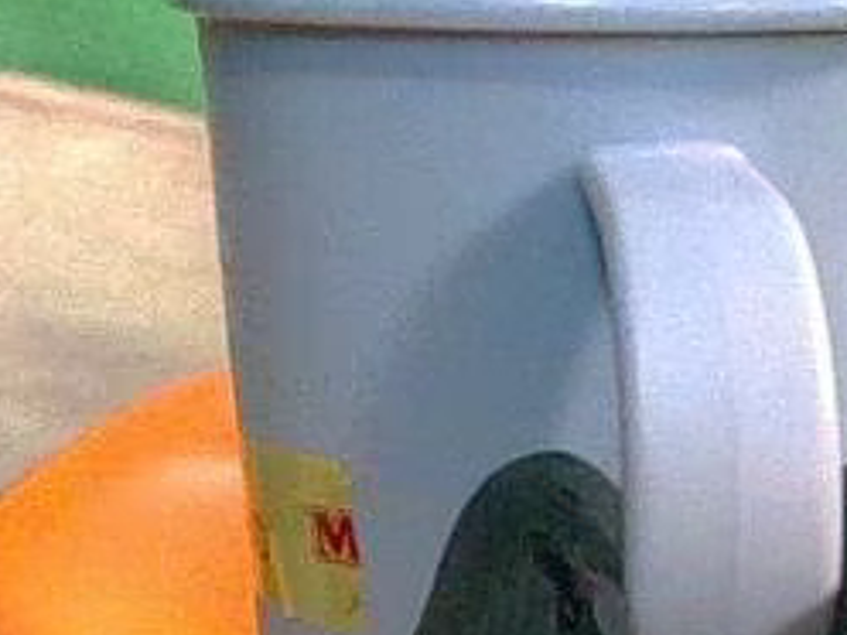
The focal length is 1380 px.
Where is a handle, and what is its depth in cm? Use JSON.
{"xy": [729, 418], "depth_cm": 7.7}
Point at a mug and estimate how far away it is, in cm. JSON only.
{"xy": [654, 223], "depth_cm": 8.8}
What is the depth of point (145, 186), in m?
0.310
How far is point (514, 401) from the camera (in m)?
0.109
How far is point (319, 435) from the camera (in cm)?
12.6
